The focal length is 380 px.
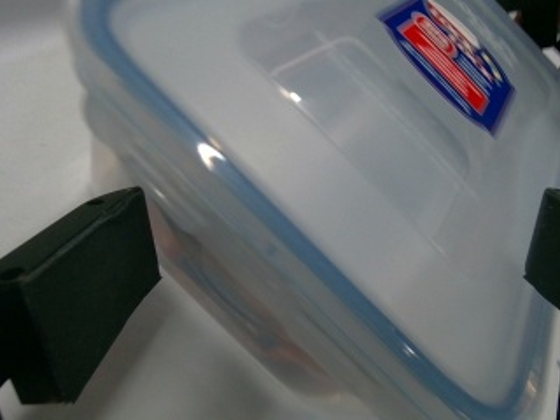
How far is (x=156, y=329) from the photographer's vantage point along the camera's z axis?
11.5 cm

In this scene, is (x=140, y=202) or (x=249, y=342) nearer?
(x=140, y=202)

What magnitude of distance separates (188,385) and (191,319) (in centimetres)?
1.9

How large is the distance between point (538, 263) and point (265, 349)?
0.08 m

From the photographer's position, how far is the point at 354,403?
0.419ft

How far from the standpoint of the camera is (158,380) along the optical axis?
4.28 inches

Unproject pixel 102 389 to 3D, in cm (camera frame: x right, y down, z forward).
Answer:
(-4.6, 4.7, 10.3)

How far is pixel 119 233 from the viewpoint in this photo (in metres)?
0.08

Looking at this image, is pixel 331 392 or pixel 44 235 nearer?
pixel 44 235

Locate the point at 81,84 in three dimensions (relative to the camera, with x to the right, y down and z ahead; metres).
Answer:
(-0.071, -0.045, 0.142)

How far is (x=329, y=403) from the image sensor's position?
125mm

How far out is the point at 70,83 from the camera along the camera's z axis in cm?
14.1

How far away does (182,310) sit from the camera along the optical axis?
0.395 feet

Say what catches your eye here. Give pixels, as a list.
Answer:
- box (338, 175)

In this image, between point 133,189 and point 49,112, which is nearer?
point 133,189

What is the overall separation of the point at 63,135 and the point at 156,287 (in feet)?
0.20

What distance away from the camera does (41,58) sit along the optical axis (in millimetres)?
141

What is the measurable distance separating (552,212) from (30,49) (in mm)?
169
